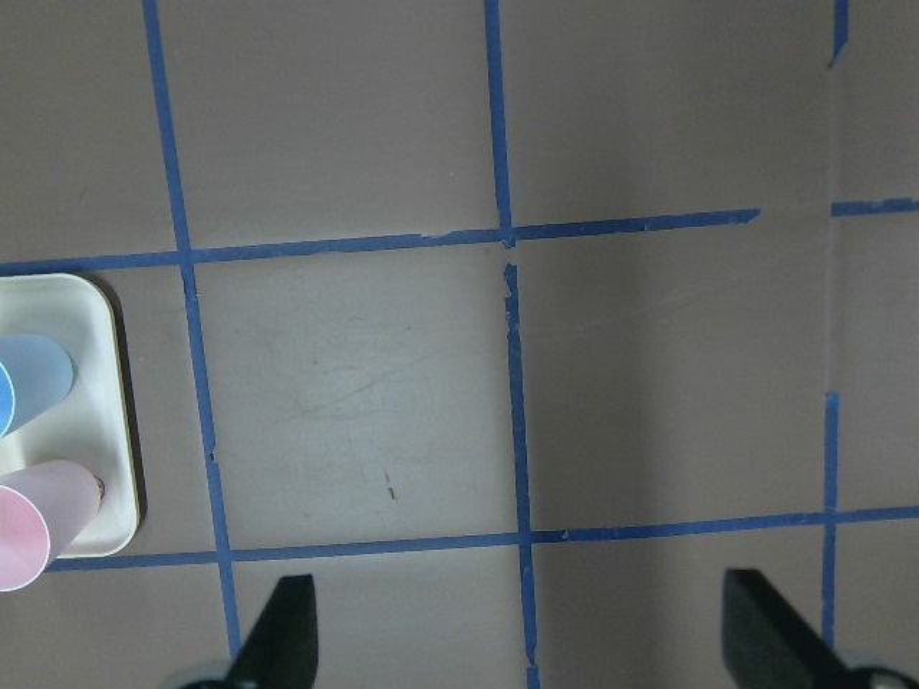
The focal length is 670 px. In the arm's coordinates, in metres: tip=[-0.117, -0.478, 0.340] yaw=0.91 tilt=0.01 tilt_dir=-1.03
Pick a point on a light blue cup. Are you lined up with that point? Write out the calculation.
Light blue cup: at (36, 366)
Spot straight below the gripper: (484, 368)
Error right in the image ≈ -0.310 m
Error up in the image ≈ 0.015 m
Image right, in the arm's axes = (cos(yaw), sin(yaw)) = (cos(0.91), sin(0.91)) = (0.614, 0.790)
Image up, in the arm's axes = (-sin(yaw), cos(yaw)) = (-0.790, 0.614)
Move = error right × image right + error up × image up = -0.310 × (0.614, 0.790) + 0.015 × (-0.790, 0.614) = (-0.202, -0.236) m
Target = tip + move = (-0.117, -0.478) + (-0.202, -0.236) = (-0.319, -0.714) m
Distance to move = √((-0.202)² + (-0.236)²) = 0.311 m
Lined up (within 0.02 m)? 0.311 ≥ 0.02, so no
